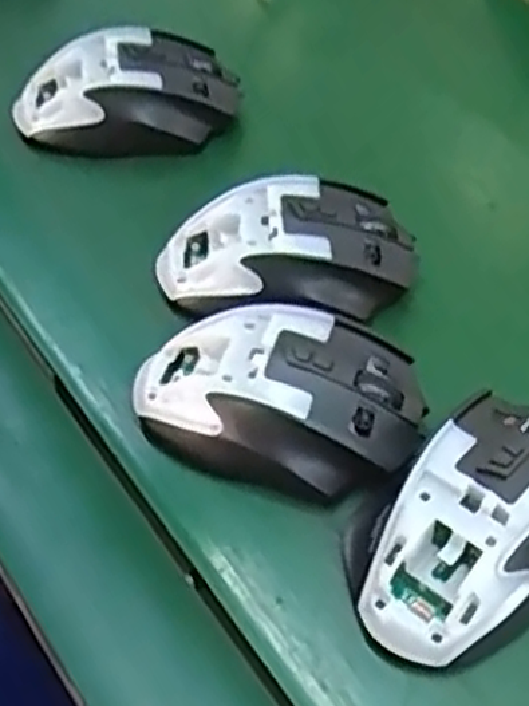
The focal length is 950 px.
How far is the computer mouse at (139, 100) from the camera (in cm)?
50.8
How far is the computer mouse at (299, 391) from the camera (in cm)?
38.3
